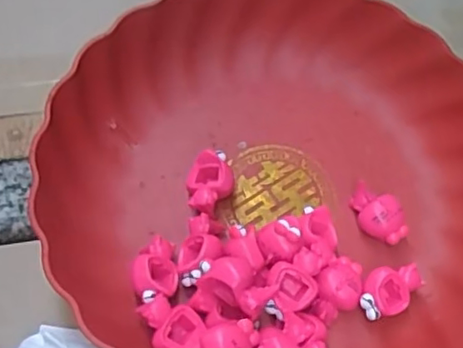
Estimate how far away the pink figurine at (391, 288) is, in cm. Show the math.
Edges: (363, 284), (421, 284)
Real size ≈ 3.1 cm
Apparent size = 421 − 363 = 58 px
Focal length ≈ 600 px
Distance from the camera = focal length × real size / apparent size = 600 × 3.1 / 58 = 32.1 cm
